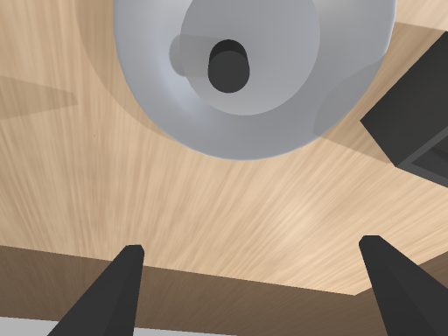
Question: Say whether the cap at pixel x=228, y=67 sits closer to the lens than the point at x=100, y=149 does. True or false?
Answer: True.

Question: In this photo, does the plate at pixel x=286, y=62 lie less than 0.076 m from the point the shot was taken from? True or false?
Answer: False.

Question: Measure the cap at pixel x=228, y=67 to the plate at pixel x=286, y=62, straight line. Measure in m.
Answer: Just about 0.051 m.

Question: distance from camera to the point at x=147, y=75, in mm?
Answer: 174 mm, roughly.

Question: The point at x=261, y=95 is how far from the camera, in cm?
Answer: Close to 19.7 cm.

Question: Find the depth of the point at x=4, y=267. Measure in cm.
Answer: Estimated at 206.7 cm.

